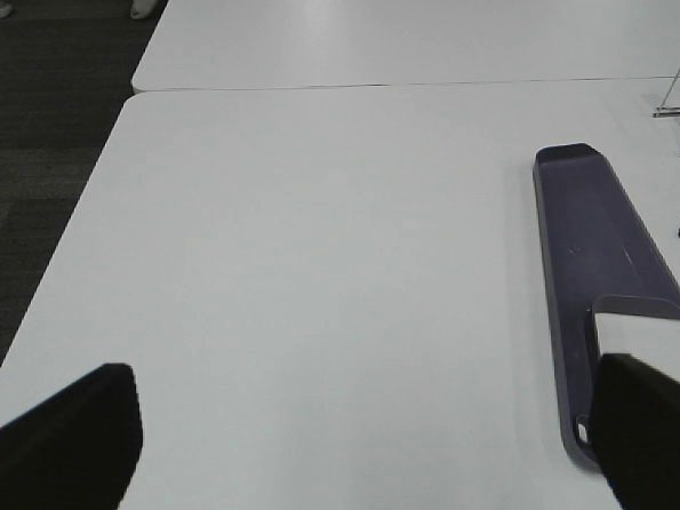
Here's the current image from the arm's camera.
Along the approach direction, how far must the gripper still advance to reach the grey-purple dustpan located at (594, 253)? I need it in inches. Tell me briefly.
The grey-purple dustpan located at (594, 253): 14.1 inches.
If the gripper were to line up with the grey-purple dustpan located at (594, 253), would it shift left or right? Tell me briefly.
Confirmed: right.
